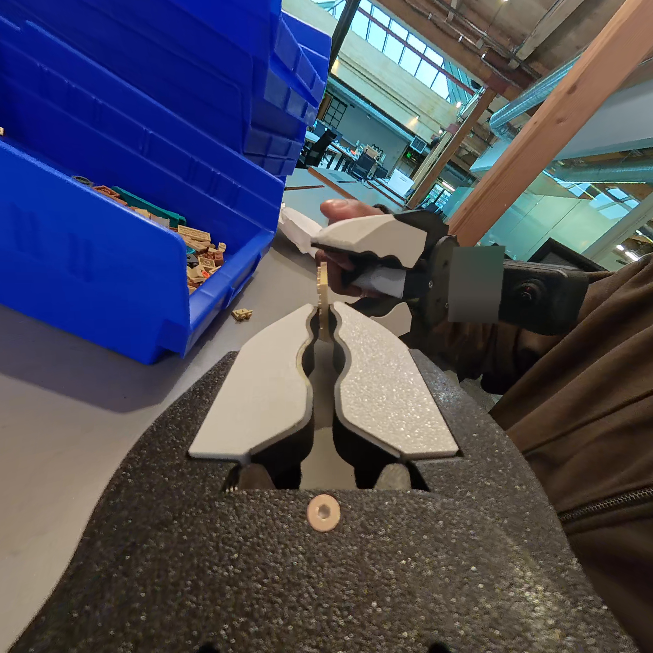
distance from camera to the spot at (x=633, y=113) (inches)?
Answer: about 115.1 in
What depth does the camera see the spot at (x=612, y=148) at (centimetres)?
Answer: about 298.6 cm
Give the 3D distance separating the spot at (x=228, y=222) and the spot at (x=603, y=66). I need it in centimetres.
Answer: about 180.5 cm
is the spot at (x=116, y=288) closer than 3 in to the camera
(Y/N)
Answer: N
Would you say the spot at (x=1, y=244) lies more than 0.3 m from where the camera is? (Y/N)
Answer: N
